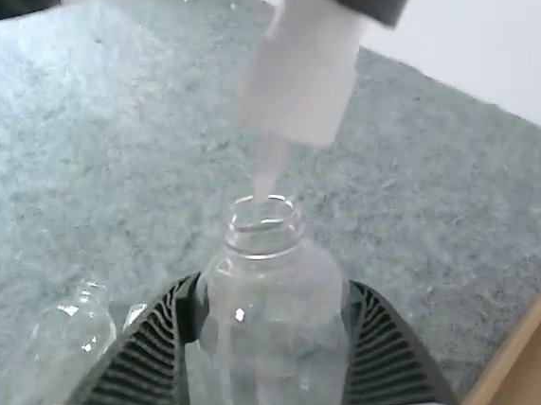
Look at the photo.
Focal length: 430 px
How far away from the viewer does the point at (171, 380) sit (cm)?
The point at (171, 380) sits about 9.0 centimetres away.

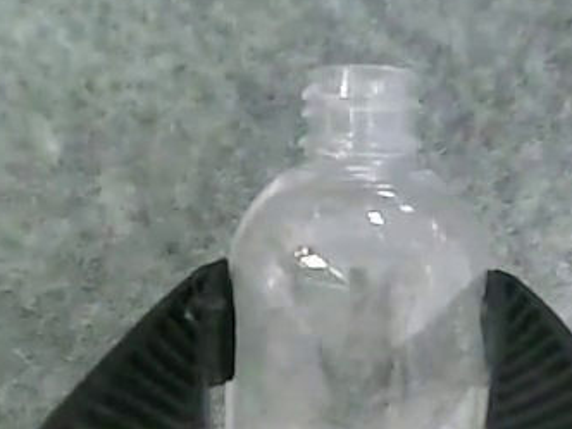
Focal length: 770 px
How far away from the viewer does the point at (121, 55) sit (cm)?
The point at (121, 55) sits about 14.8 centimetres away.

